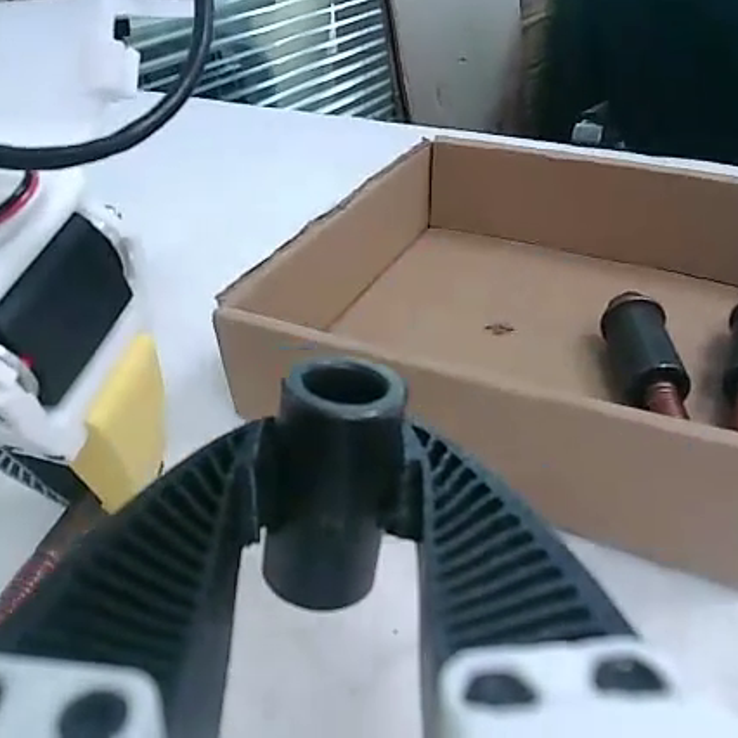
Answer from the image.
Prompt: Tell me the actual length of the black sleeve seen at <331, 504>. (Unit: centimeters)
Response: 4.0 centimeters.

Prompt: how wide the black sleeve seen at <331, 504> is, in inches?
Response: 0.8 inches.

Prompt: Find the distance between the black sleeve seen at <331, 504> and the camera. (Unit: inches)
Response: 4.6 inches.

